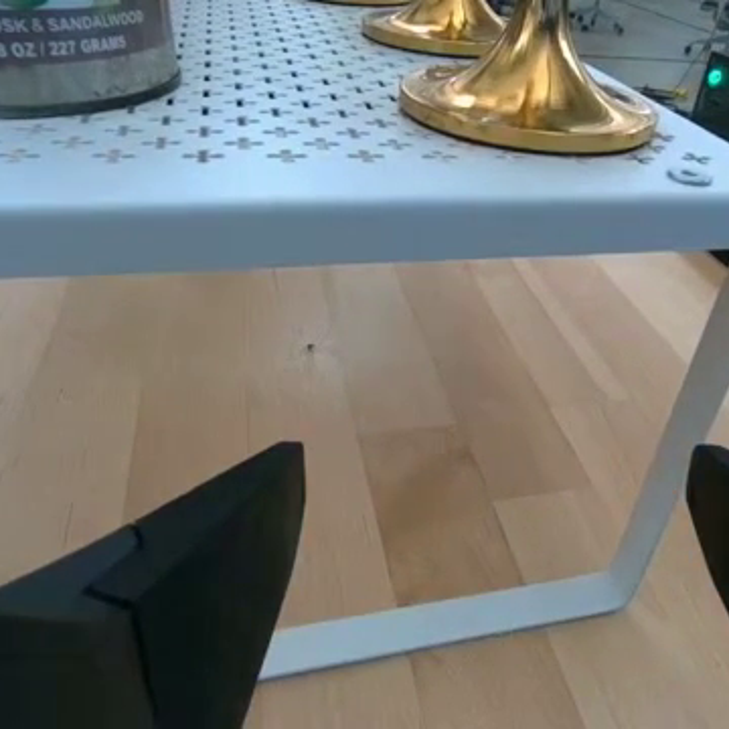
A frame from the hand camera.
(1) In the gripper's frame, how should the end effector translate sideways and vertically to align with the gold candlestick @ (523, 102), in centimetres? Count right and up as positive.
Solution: 0.8, 5.8
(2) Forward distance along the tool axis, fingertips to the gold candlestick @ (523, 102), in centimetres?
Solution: 6.3
